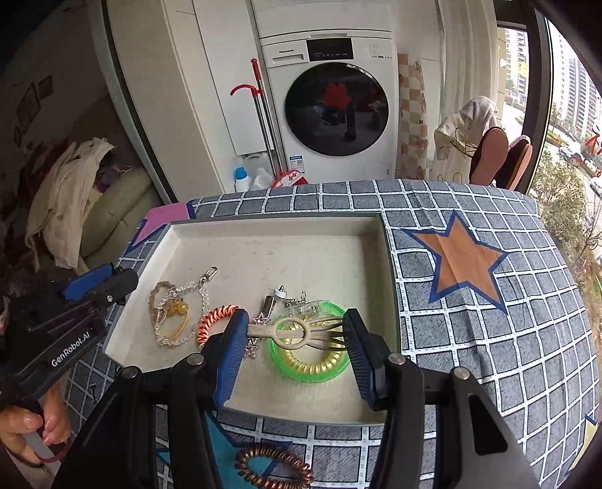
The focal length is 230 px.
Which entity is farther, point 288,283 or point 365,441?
point 288,283

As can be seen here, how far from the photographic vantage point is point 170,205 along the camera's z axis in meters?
0.40

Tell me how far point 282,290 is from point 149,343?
168 mm

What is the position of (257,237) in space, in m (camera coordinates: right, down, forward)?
(-0.048, -0.025, 0.294)

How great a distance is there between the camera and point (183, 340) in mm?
210

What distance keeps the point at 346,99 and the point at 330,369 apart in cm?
108.6

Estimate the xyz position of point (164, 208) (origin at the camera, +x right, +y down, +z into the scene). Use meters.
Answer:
(-0.259, -0.096, 0.403)

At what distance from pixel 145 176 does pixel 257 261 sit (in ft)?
3.26

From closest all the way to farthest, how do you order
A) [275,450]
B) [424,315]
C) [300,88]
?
[275,450], [424,315], [300,88]

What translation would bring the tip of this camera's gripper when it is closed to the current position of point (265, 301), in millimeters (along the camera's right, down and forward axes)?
(-29, 6, 90)

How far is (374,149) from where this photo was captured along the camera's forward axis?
41.32 inches

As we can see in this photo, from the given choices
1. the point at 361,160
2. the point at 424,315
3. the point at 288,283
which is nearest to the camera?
the point at 424,315

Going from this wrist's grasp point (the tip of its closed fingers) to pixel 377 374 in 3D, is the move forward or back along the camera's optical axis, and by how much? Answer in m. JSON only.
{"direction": "back", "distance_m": 0.059}

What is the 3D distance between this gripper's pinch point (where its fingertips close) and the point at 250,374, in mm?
95

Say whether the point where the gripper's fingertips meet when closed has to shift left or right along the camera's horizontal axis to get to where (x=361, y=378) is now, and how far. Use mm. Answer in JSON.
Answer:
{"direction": "right", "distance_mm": 25}

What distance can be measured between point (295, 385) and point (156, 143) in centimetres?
102.9

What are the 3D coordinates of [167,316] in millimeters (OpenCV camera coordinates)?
(-145, 68, 229)

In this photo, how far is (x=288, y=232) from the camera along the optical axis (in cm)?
28.2

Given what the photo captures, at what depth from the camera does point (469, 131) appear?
21.93 inches

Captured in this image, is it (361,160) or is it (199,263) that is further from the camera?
(361,160)

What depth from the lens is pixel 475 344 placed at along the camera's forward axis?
0.16 meters

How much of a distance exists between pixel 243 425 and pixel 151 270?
0.733 ft

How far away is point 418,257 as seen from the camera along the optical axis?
0.23 metres

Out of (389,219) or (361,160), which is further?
(361,160)

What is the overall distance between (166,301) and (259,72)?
0.85 m

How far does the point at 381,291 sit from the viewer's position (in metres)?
0.21

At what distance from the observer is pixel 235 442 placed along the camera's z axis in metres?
0.14
